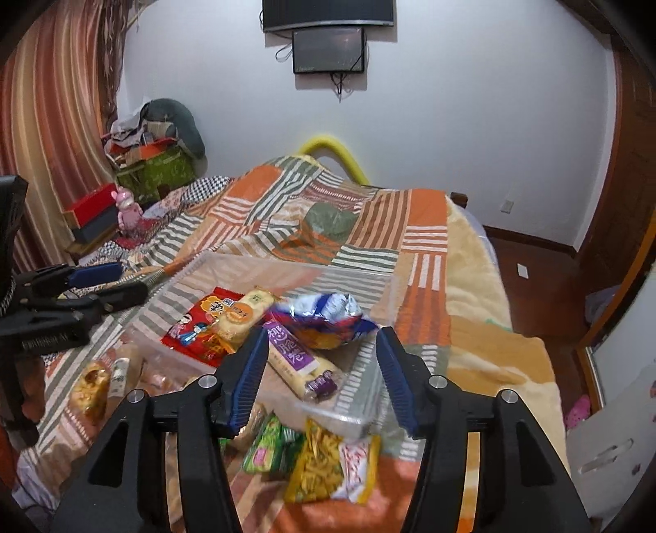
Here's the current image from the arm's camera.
Of the yellow noodle bag at pixel 318,468 and the blue-white bag at pixel 328,316, the one nearer the lens is the yellow noodle bag.
The real-world distance between the purple-label pack at pixel 299,361 and the yellow rice-cracker pack at pixel 242,316 is approximately 3 inches.
The straight-line distance between the blue-white bag at pixel 328,316 and the red snack bag at pixel 197,328 is 6 inches.
Comparing how far the spot at 376,245 and the purple-label pack at pixel 299,361 are from the camera, the farther is the spot at 376,245.
